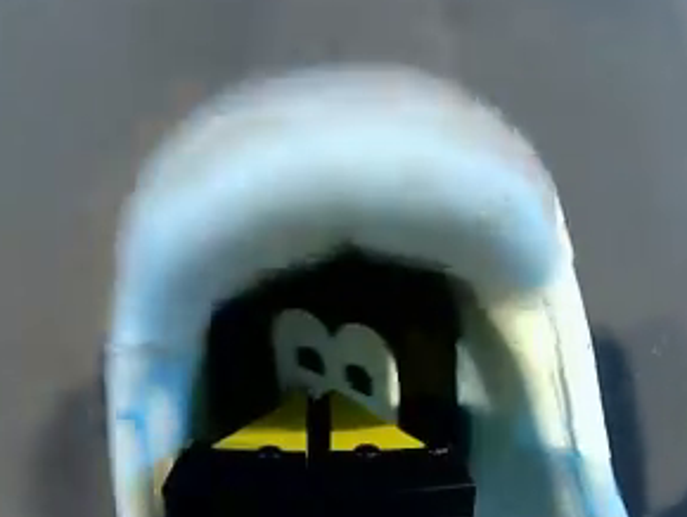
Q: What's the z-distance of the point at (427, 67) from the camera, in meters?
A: 0.165 m
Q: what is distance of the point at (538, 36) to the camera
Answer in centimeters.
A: 17.0 cm
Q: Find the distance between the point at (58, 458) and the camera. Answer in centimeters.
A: 14.8 cm
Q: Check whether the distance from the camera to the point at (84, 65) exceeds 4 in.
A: Yes
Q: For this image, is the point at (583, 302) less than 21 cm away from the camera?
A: Yes
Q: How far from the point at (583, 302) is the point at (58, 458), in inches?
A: 7.7 in
